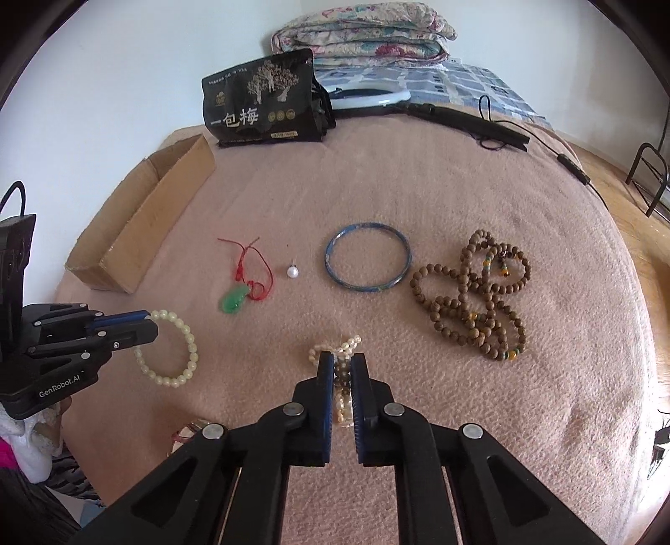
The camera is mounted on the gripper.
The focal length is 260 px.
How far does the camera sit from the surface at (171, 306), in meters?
0.213 meters.
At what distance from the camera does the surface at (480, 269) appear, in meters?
0.184 meters.
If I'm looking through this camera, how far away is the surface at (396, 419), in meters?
0.069 meters.
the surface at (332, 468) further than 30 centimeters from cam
No.
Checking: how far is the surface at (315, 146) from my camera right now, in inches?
13.0 inches.
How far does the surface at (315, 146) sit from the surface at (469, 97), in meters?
0.491 meters.
